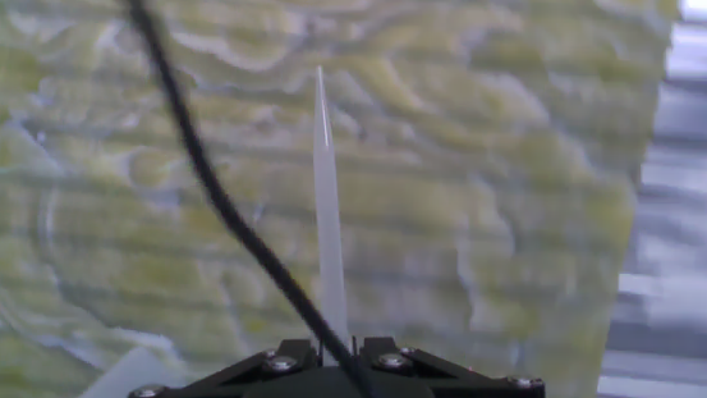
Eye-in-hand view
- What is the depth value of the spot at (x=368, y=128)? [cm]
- 39.7 cm.
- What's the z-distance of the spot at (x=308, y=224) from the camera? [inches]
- 16.3 in.
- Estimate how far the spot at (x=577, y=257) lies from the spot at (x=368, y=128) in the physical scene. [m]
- 0.170 m.
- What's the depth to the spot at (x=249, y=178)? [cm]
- 40.9 cm.
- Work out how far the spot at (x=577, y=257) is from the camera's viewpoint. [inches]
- 15.9 in.
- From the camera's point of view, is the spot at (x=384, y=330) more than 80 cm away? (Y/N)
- N.
